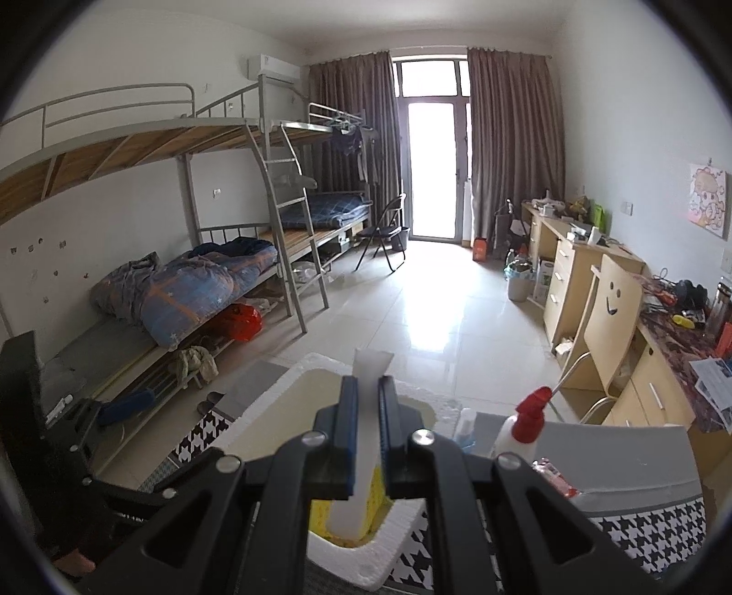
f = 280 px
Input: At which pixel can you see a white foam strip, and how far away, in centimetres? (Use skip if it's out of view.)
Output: (368, 412), 11 centimeters
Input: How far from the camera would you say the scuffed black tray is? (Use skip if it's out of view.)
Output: skip
